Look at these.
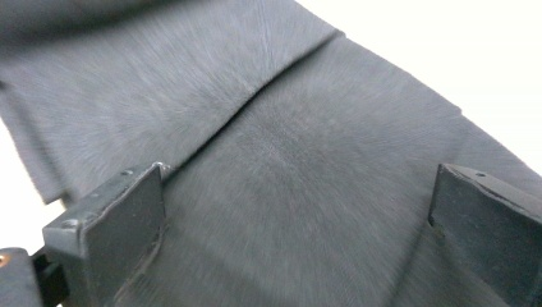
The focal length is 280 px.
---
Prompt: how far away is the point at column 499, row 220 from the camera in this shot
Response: ~0.067m

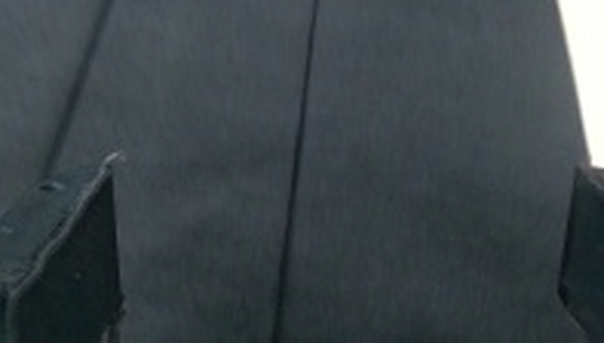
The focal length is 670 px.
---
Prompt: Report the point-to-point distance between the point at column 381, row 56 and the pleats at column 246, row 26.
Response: ~0.034m

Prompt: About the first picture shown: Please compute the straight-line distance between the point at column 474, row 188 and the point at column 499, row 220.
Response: ~0.010m

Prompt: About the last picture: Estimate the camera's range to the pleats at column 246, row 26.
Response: ~0.162m

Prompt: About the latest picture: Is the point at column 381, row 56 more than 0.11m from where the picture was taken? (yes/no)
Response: yes

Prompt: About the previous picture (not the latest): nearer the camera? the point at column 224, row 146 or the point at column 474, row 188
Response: the point at column 474, row 188

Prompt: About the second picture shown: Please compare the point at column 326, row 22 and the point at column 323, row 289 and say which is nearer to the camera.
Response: the point at column 323, row 289

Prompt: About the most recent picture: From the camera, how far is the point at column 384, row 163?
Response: ~0.145m

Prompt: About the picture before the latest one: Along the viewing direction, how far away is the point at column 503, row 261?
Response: ~0.067m

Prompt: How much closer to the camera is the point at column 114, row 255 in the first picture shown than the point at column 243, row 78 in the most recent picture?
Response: 0.091m

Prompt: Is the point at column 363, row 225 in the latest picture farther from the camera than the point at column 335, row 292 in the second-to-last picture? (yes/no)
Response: yes

